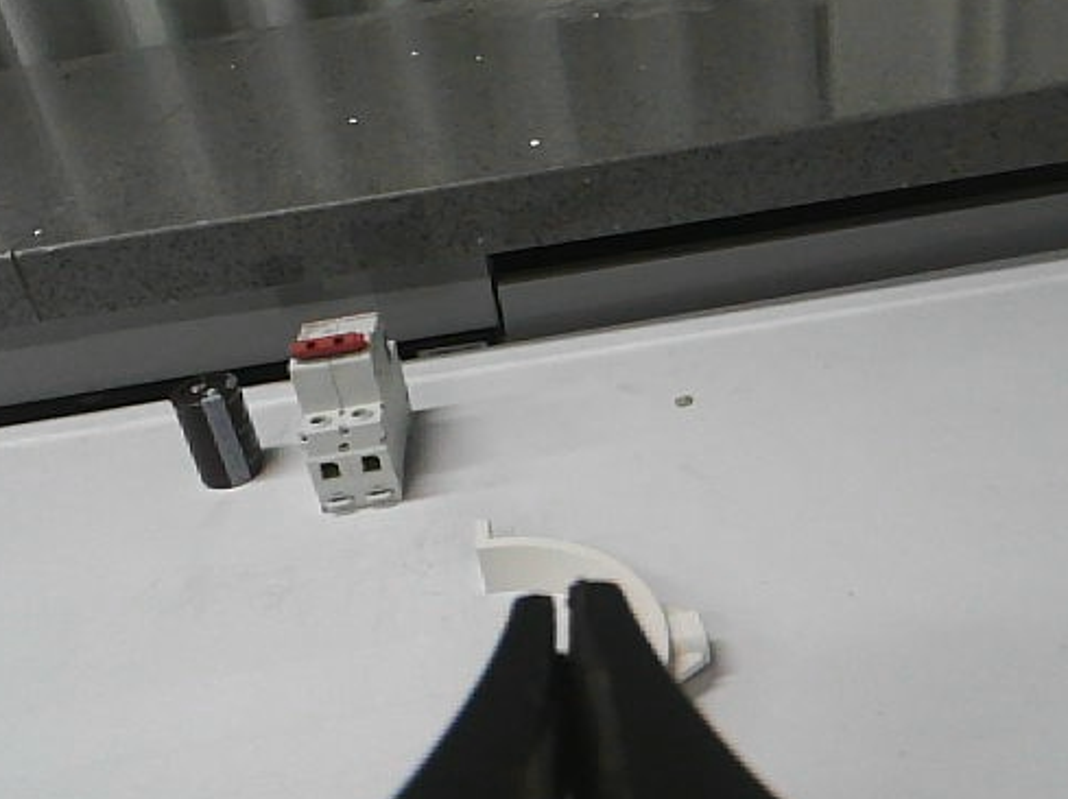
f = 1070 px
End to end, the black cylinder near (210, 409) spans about 5.4 cm.
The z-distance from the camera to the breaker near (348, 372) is 44.8 cm.
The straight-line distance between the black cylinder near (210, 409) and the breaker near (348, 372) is 7.3 cm.
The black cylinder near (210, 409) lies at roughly 47.6 cm from the camera.
